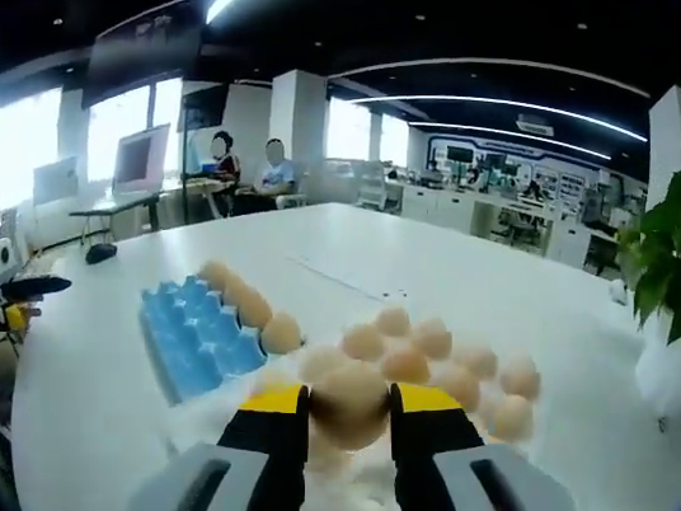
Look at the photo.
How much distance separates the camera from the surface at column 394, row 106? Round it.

It's about 5.51 metres away.

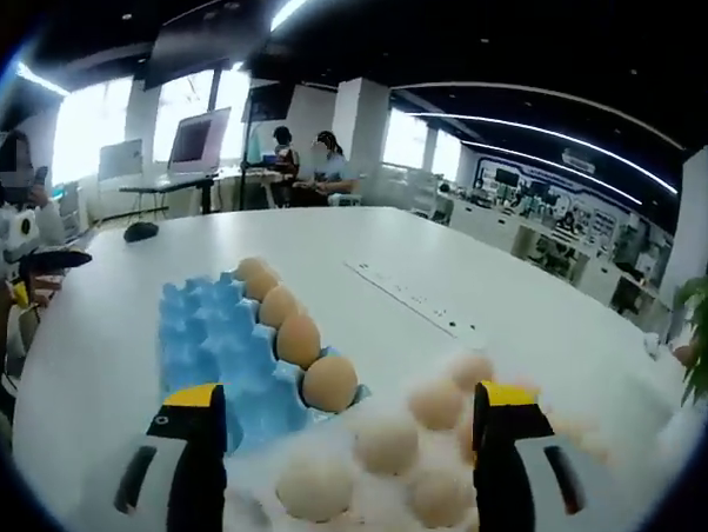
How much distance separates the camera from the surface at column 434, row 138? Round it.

It's about 5.52 metres away.

